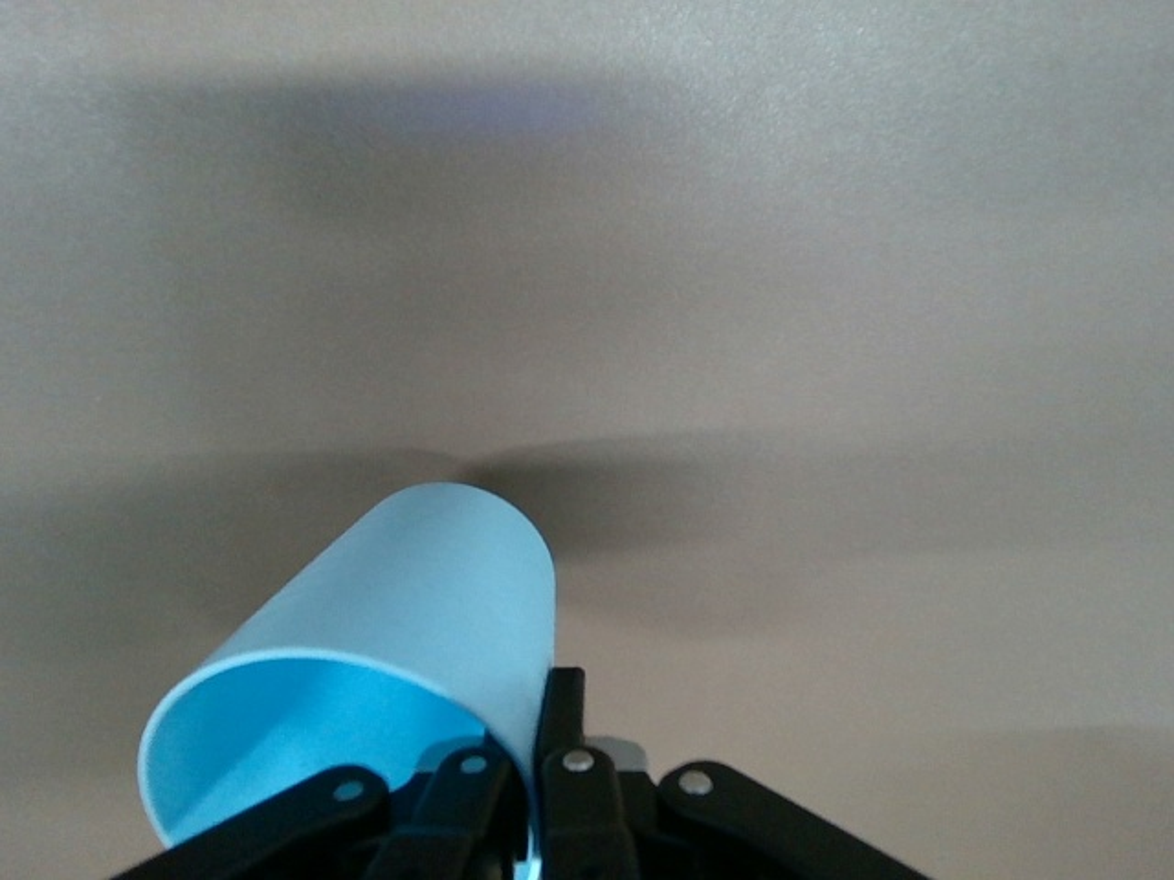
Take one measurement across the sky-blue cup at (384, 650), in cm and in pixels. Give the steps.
Actual size: about 7.8 cm
Endpoints: (179, 682), (553, 625)
Size in the image = sqrt((553 - 179)^2 + (682 - 625)^2) = 378 px
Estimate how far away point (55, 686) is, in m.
0.251
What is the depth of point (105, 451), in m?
0.211
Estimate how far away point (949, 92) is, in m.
0.171
